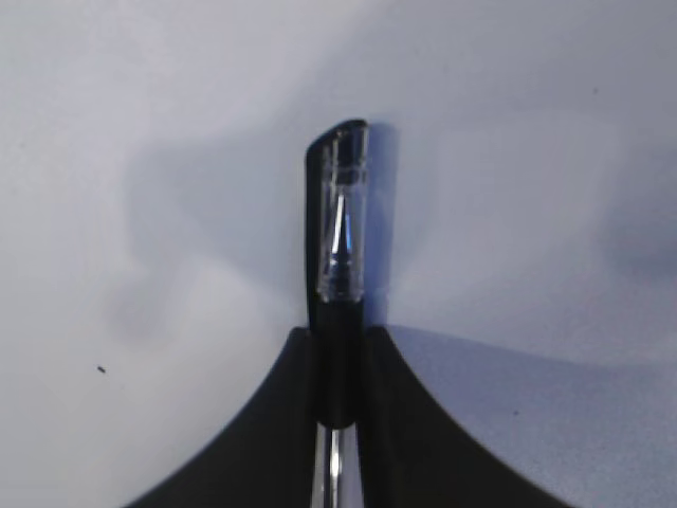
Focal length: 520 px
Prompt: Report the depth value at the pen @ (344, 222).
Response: 0.107 m

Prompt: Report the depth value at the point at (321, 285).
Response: 0.111 m

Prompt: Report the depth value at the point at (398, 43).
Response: 0.101 m

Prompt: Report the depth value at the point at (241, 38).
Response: 0.105 m

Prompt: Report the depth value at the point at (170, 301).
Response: 0.125 m

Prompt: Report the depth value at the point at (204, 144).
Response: 0.113 m

